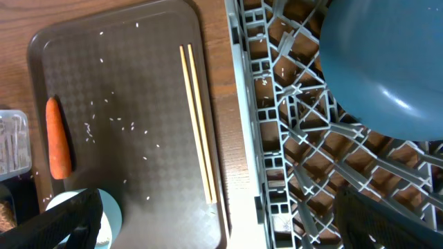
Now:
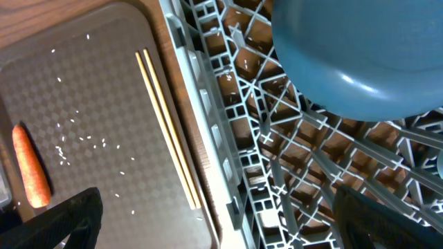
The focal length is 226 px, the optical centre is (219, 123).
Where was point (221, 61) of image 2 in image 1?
[261, 66]
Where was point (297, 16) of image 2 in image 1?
[349, 33]
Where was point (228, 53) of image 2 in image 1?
[268, 59]
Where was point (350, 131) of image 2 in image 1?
[373, 149]
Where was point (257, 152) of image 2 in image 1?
[281, 156]
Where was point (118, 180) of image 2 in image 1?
[139, 164]
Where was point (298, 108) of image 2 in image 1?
[327, 120]
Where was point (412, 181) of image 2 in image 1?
[429, 206]
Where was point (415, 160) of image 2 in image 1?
[434, 186]
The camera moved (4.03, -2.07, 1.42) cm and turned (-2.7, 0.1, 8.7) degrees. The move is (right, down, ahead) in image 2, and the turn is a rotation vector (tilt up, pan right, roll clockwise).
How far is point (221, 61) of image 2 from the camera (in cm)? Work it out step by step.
Match in image 1: (261, 66)
Lens distortion: small
With the camera's turn undone = (261, 66) rotated by (2.7, -0.1, -8.7) degrees = (251, 49)
Parallax in x = 251 − 221 = 30 px
Pixels from centre = 251 − 219 = 32 px
Depth = (focal length × move right − pixels from centre × move ahead) / parallax = (226 × 4.03 − 32 × 1.42) / 30 = (910.78 − 45.44) / 30 = 865.34 / 30 = 28.8 cm
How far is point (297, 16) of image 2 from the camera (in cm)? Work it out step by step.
Match in image 1: (349, 33)
Lens distortion: small
With the camera's turn undone = (349, 33) rotated by (2.7, -0.1, -8.7) degrees = (335, 1)
Parallax in x = 335 − 297 = 38 px
Pixels from centre = 335 − 219 = 116 px
Depth = (focal length × move right − pixels from centre × move ahead) / parallax = (226 × 4.03 − 116 × 1.42) / 38 = (910.78 − 164.72) / 38 = 746.06 / 38 = 19.6 cm
